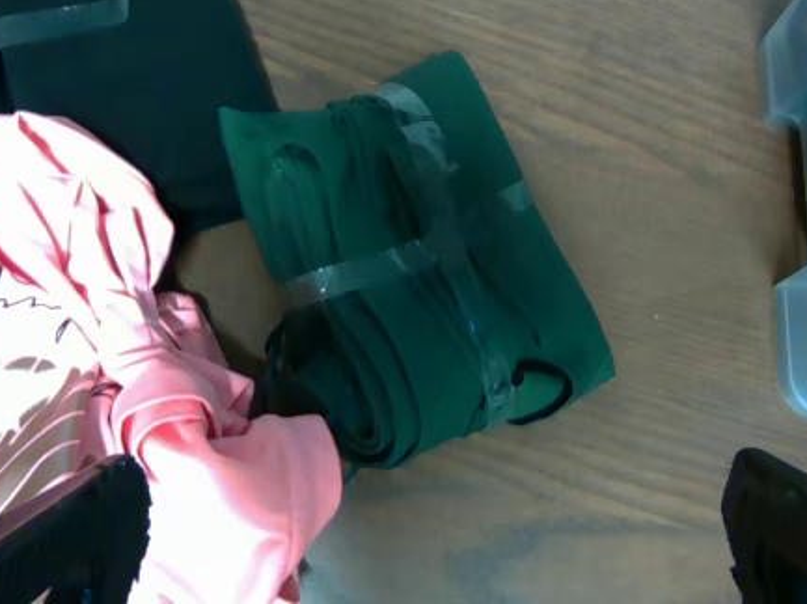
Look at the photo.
Input: If you faced the camera, which of your ears, right or left, would be nearer to the pink garment at pixel (15, 364)?
Output: right
Input: After flipping this image so top swaps with bottom, is the pink garment at pixel (15, 364) on the left or right?
Output: left
